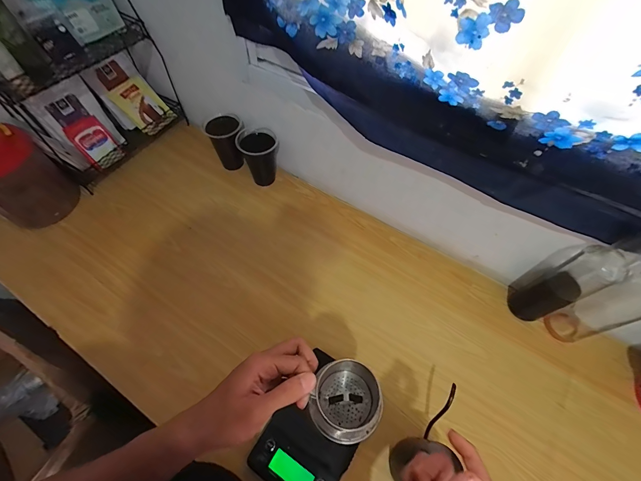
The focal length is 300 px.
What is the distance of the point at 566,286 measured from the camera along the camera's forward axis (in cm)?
48.6

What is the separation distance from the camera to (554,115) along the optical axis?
0.361 m

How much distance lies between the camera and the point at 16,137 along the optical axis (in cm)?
56.5

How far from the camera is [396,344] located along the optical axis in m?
0.549

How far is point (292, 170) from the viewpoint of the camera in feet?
2.417

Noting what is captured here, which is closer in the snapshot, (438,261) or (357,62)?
(357,62)

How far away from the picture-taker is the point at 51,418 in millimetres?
859

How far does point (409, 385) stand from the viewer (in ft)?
1.698

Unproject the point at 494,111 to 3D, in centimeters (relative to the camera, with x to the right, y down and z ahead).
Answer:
(22.8, -17.0, 40.0)

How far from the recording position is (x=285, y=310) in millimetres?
573

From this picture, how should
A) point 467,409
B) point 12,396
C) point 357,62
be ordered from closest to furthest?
1. point 357,62
2. point 467,409
3. point 12,396

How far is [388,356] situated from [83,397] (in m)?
0.598

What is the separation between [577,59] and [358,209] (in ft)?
1.438

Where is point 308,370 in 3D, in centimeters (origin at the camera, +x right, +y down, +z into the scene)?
(-1.2, 13.4, 31.3)

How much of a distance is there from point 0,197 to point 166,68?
1.444ft

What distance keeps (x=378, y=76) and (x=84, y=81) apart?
0.609 metres

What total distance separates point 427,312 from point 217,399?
420mm

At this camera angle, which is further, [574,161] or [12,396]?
[12,396]

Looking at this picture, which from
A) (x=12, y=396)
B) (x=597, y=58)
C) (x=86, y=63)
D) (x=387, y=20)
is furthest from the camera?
(x=12, y=396)

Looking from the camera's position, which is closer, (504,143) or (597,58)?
(597,58)

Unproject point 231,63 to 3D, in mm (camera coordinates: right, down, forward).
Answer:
(-225, -448, 771)

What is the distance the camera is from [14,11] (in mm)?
501

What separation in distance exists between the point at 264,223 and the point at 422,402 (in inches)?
17.30
